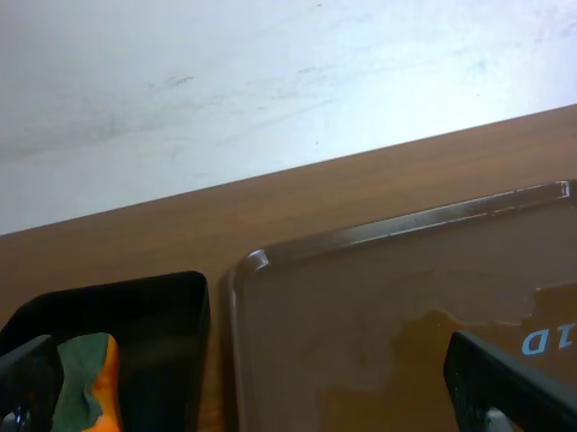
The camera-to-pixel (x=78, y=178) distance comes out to 572 mm.
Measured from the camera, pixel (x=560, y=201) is 442 mm away.
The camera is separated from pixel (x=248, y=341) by 328 mm.
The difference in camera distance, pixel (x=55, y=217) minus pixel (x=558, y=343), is 305 mm.
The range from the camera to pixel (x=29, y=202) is 574 mm.
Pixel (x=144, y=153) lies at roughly 574 mm from the camera.
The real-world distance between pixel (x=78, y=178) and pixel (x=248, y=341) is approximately 410 mm.
